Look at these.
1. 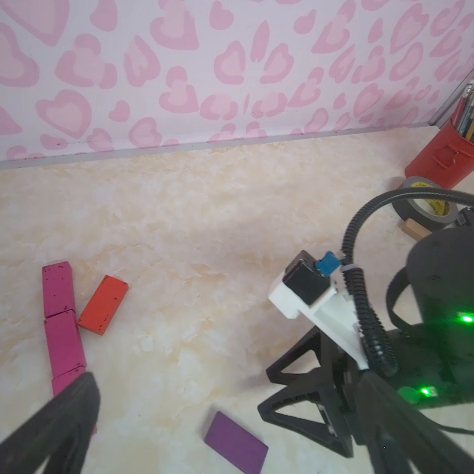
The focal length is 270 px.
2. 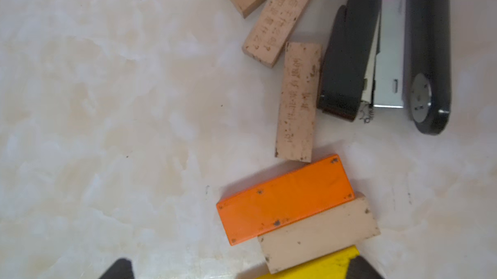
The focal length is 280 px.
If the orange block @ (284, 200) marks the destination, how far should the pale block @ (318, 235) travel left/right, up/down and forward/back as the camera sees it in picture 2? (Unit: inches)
0.9 inches to the left, 0.8 inches up, 0.2 inches forward
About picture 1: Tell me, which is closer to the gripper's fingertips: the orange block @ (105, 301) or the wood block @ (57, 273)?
the orange block
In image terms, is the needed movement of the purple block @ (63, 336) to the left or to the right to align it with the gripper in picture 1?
right
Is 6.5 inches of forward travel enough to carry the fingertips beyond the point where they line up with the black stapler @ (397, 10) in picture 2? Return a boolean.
true
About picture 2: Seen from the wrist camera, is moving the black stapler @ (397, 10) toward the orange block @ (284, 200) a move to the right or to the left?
left
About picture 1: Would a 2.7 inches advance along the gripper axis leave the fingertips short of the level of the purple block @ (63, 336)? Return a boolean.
true
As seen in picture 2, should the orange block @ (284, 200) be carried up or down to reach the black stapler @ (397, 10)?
up
